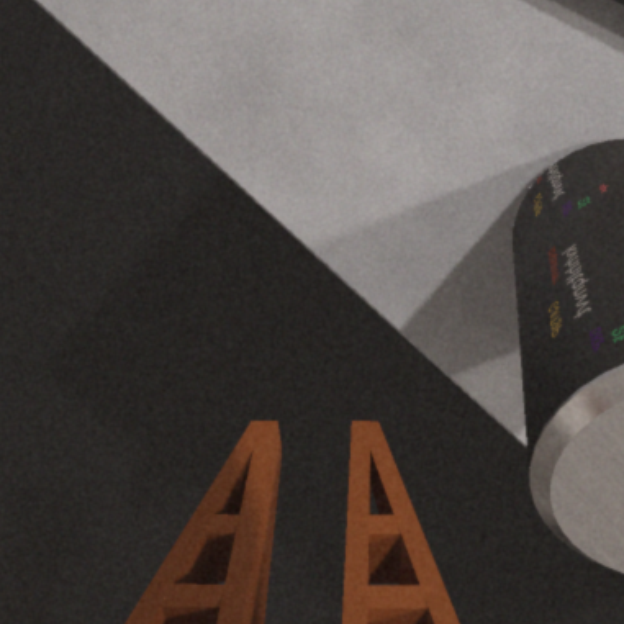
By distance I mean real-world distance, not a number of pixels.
The point at (443, 431) and the point at (375, 282) are 1.2 metres apart.
Looking at the point at (303, 564) and the point at (35, 108), the one further back is the point at (303, 564).
Comparing the point at (169, 236) and the point at (290, 431), the smaller distance from the camera belongs to the point at (169, 236).
In camera coordinates, the point at (352, 95) has a depth of 0.2 metres.
From the lens, the point at (443, 431) is about 1.4 metres away.
The point at (375, 282) sits 0.3 metres from the camera.
The segment joining the point at (35, 108) and the point at (352, 95) has a length of 1.1 metres.
The distance of the point at (303, 564) from the point at (169, 236) is about 0.9 metres.
